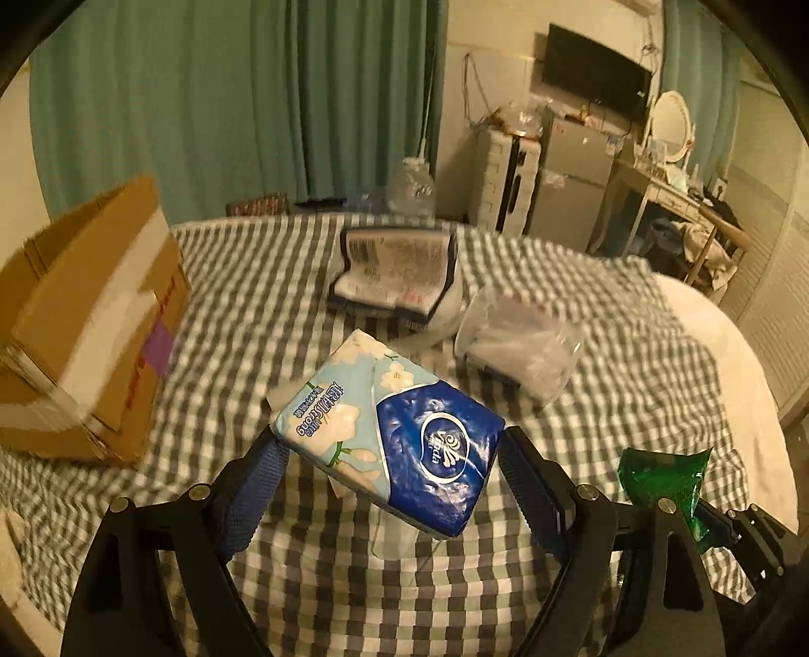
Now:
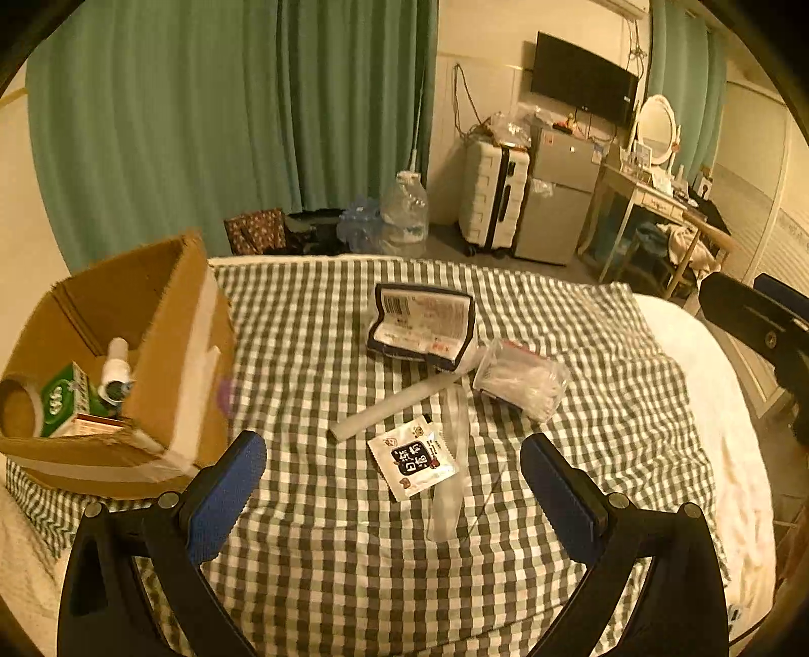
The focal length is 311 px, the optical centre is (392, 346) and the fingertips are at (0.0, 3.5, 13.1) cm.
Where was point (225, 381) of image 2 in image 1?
[162, 335]
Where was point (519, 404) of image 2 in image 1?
[515, 376]
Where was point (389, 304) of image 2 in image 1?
[355, 250]
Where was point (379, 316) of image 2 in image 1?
[345, 267]
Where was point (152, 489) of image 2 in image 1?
[62, 445]
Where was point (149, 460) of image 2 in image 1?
[37, 396]
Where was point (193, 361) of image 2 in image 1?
[114, 297]
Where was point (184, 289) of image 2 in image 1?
[114, 222]
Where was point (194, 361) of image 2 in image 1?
[115, 298]
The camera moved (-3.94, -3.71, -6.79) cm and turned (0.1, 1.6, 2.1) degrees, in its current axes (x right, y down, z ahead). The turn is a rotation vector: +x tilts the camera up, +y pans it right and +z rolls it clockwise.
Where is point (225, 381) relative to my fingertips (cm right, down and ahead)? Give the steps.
In image 1: (162, 335)
Lens distortion: too large to triangulate
Depth ≈ 28.0 cm
Right of the camera ≈ -16.9 cm
Down from the camera ≈ 3.6 cm
From the fingertips = (right, down, depth) − fingertips = (-16.9, 3.6, 28.0) − (0.0, 3.5, 13.1) = (-16.9, 0.1, 14.9) cm
If I closed now, would that point be between the fingertips? no
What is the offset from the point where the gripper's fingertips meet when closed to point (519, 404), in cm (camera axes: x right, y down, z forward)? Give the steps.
In image 1: (515, 376)
Lens distortion: too large to triangulate
Depth ≈ 27.3 cm
Right of the camera ≈ 12.0 cm
Down from the camera ≈ 5.5 cm
From the fingertips = (right, down, depth) − fingertips = (12.0, 5.5, 27.3) − (0.0, 3.5, 13.1) = (12.0, 2.0, 14.2) cm
If I closed now, would that point be between the fingertips? no
